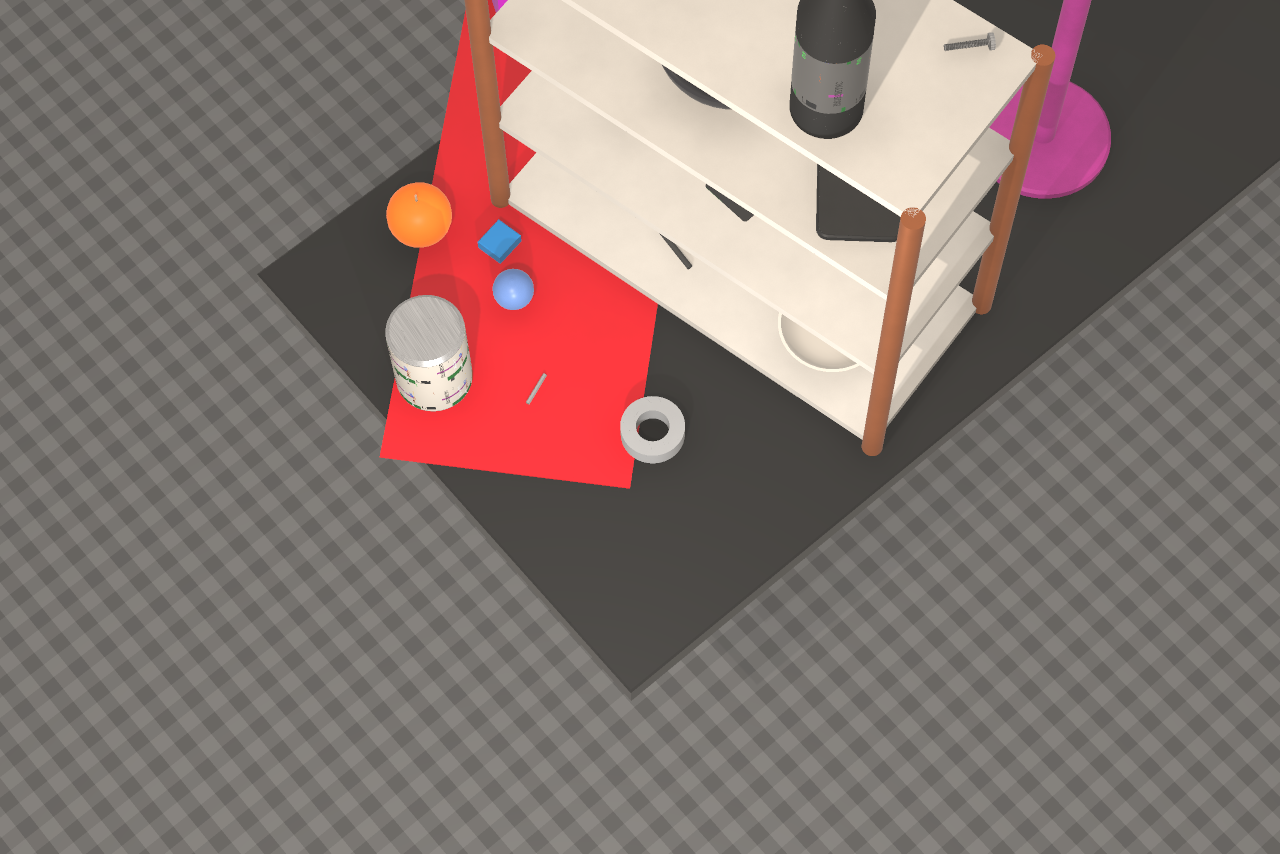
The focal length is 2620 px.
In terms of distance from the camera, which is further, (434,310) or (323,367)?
(323,367)

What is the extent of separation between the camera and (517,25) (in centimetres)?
232.0

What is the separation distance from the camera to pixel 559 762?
10.763 feet

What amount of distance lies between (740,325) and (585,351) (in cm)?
15.2

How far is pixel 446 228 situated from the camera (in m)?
2.56

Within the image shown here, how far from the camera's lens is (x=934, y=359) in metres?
2.52

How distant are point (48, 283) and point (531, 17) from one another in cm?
142.9

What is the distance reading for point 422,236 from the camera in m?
2.54

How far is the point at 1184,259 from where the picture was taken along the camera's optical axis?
3.55 m

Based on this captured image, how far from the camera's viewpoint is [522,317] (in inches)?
100.48

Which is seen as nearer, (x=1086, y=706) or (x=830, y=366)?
(x=830, y=366)

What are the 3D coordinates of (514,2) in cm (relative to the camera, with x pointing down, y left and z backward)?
(-37.8, 11.2, -233.0)

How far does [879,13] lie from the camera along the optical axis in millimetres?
2145

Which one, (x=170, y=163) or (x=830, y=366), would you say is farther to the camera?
(x=170, y=163)

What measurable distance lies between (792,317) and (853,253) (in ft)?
0.53

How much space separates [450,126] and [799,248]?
0.44m

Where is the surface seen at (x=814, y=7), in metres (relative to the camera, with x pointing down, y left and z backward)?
(-0.313, -0.130, -1.957)
